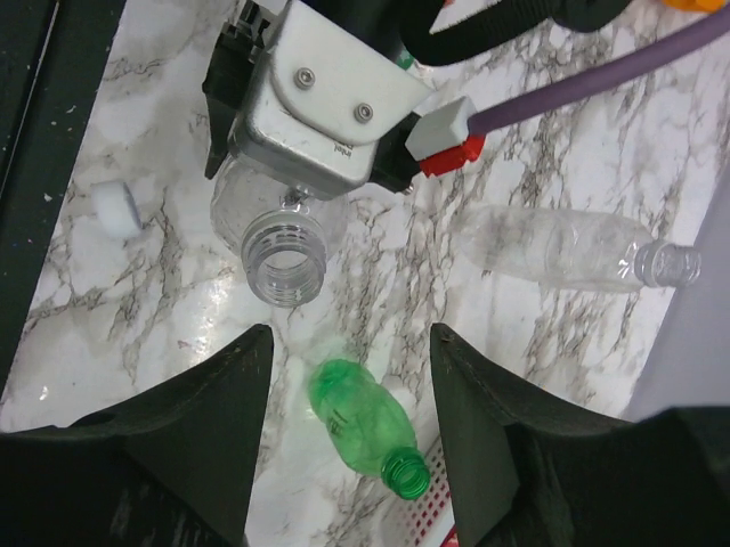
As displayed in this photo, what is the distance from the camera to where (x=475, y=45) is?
0.157m

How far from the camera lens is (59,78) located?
30.5 centimetres

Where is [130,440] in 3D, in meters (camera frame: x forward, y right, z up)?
(0.062, -0.033, -0.023)

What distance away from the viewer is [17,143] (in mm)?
305

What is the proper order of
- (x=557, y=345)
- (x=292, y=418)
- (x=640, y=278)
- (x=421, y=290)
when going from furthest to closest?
(x=557, y=345) > (x=421, y=290) > (x=292, y=418) > (x=640, y=278)

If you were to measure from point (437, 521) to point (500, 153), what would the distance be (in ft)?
1.163

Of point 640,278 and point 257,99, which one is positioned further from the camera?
point 640,278

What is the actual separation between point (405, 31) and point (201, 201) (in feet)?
0.754

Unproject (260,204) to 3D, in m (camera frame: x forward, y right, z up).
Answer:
(0.171, -0.041, 0.027)

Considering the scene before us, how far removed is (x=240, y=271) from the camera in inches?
14.78

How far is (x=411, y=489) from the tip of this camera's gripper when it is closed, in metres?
0.192

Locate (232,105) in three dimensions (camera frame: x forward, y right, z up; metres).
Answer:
(0.184, -0.056, 0.071)

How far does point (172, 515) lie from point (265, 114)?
0.324 ft

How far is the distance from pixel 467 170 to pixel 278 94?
1.134 ft

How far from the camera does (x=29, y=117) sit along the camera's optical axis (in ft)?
0.995

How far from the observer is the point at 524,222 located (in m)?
0.383

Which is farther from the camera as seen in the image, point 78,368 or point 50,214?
point 78,368

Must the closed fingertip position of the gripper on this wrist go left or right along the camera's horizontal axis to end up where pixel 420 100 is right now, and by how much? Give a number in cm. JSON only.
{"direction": "right", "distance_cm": 2.3}

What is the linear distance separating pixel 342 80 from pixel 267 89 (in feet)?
0.074

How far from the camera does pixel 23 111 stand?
0.301m

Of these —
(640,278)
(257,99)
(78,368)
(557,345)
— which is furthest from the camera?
(557,345)

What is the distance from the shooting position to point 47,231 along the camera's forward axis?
0.320 m

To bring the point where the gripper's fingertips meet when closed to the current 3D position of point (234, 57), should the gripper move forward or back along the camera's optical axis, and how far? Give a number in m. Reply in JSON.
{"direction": "forward", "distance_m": 0.049}

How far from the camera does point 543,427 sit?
0.211 feet

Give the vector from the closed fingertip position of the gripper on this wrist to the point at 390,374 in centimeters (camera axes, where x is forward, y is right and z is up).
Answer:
(30.7, 2.9, -8.1)

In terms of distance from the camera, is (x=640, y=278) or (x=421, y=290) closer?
(x=640, y=278)

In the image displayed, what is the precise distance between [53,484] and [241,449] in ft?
0.213
